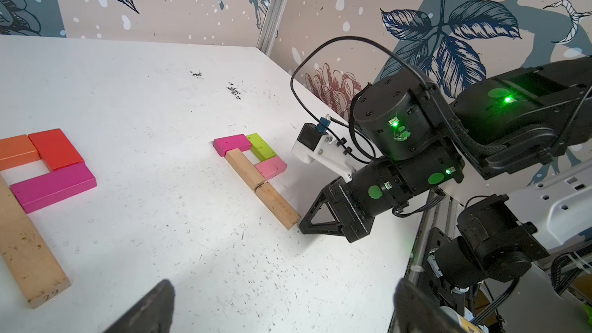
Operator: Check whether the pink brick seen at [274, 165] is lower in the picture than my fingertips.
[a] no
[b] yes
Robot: a
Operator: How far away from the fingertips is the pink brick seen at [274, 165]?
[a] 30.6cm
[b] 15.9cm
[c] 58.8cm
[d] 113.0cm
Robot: a
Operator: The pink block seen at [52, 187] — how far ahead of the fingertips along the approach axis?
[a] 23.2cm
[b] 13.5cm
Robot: b
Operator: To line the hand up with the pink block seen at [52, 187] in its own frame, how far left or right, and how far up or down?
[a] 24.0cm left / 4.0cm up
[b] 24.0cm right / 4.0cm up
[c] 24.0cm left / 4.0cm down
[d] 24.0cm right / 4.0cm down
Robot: c
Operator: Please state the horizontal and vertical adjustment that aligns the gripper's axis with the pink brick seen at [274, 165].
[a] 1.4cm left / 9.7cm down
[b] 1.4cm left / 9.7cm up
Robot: a
